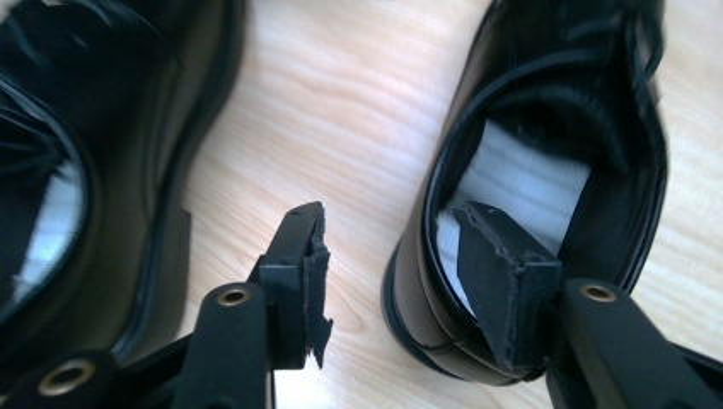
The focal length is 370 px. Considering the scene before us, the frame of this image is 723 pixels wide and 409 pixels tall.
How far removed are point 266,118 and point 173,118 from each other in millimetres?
62

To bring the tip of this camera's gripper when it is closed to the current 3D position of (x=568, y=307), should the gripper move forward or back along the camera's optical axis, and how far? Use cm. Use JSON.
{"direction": "back", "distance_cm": 4.7}

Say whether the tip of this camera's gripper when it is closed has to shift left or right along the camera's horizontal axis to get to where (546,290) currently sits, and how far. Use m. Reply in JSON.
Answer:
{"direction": "right", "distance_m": 0.027}

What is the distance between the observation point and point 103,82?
5.69 inches

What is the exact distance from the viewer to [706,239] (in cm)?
19.5

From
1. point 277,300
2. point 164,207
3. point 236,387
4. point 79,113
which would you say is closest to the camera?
point 236,387

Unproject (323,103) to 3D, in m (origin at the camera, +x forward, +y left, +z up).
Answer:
(0.231, 0.024, 0.063)

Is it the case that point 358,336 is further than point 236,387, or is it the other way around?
point 358,336

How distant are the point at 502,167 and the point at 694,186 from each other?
11.3cm

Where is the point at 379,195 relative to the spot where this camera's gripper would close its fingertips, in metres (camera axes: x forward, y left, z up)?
(0.104, -0.002, 0.012)

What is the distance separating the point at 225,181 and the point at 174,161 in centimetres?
3.6

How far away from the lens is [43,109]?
0.407ft

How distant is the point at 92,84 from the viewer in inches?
5.55

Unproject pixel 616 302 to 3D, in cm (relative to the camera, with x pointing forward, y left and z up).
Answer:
(6.5, -4.5, -1.7)

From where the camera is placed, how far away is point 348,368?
0.641ft

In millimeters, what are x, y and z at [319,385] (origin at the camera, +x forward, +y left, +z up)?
(194, 22, -96)

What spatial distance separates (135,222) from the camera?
0.526 feet

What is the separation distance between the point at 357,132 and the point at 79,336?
0.545 feet

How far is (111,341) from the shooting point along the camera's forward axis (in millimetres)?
162

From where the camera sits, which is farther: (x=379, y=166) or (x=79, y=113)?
(x=379, y=166)

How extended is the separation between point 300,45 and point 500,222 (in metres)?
0.20

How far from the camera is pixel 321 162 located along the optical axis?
22.3 cm

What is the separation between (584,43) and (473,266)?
122 mm

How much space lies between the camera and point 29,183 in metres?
0.19

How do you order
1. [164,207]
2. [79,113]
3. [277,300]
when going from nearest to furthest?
[277,300], [79,113], [164,207]

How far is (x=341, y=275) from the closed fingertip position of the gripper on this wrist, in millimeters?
102
